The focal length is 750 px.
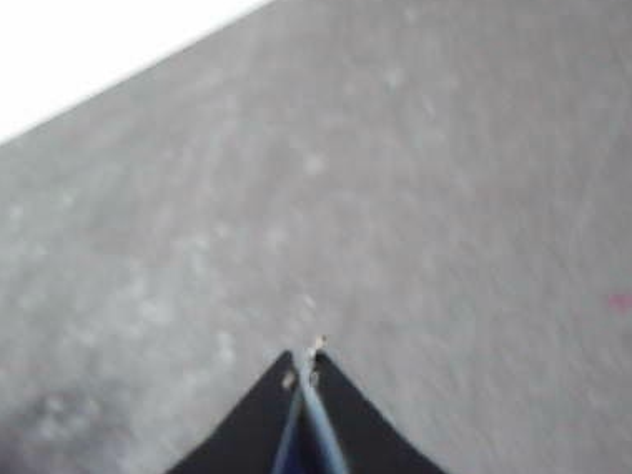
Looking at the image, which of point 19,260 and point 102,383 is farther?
point 19,260

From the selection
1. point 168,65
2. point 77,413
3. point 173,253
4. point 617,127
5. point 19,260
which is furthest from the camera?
point 168,65

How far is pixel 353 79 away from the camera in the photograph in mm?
552

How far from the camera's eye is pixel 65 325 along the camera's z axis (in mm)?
515

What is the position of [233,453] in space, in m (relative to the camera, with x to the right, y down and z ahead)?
(-0.010, 0.026, 0.092)

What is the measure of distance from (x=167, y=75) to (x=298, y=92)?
0.236 metres

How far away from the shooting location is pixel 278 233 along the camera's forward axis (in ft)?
1.512

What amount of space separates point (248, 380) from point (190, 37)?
20.55 inches

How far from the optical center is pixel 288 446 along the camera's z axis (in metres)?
0.100

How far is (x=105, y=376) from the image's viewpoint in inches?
17.72

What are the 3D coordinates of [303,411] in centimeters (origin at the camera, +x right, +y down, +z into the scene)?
(-0.2, 2.5, 10.8)

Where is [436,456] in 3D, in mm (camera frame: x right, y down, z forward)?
(47, 86, 298)

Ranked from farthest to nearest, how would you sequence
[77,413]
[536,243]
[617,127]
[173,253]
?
[173,253], [77,413], [617,127], [536,243]

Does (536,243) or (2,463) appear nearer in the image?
(536,243)

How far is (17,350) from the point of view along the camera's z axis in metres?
0.527

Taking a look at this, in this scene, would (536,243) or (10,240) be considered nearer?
(536,243)

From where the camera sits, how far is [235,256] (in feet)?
1.532

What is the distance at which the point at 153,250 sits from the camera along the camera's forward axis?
52.6 centimetres

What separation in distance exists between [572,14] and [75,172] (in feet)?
1.520

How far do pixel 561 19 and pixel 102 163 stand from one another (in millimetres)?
419

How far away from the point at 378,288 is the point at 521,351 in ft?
0.294

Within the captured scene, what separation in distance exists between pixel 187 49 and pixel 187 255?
36.9 centimetres

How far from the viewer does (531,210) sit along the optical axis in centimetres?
36.3
